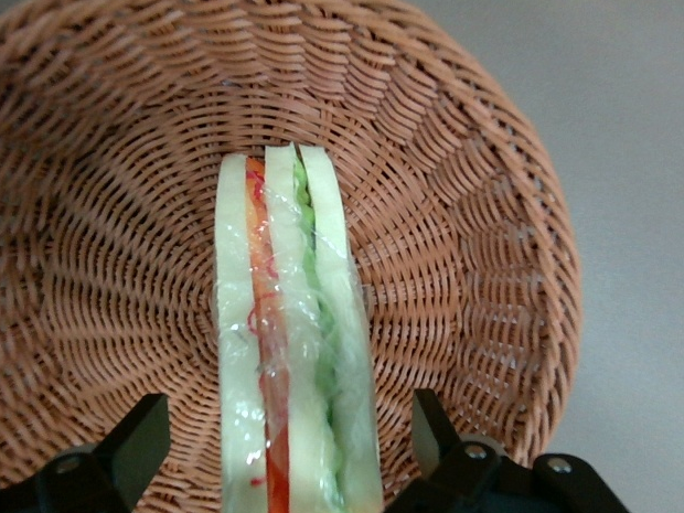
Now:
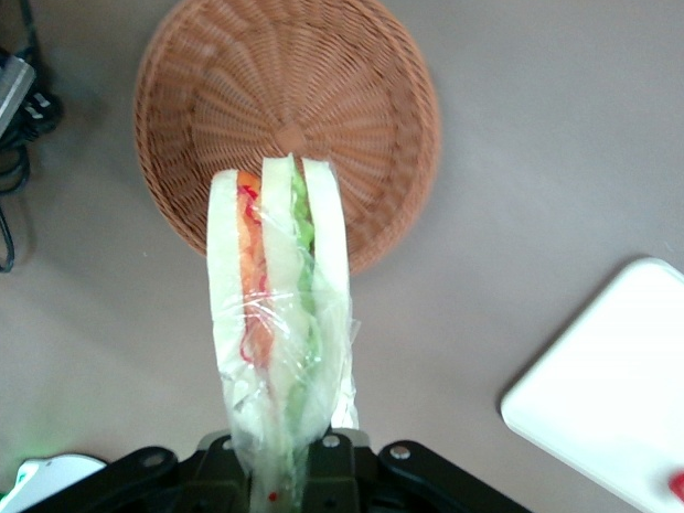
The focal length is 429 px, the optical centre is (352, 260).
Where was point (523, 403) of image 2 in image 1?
out of view
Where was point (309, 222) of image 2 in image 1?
moved
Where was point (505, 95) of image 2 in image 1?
[655, 259]
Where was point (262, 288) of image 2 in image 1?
moved
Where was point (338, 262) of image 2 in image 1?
moved
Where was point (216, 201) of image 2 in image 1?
moved
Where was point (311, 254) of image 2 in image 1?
moved
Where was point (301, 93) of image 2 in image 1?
hidden
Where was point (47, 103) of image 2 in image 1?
out of view
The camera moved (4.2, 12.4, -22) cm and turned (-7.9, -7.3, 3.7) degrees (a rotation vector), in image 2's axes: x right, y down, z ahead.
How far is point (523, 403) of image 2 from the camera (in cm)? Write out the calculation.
In image 1: out of view, so can't triangulate
Depth by eye ~ 54.0 cm
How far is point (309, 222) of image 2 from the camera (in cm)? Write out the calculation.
In image 1: it moved, so can't triangulate
Depth by eye ~ 14.6 cm
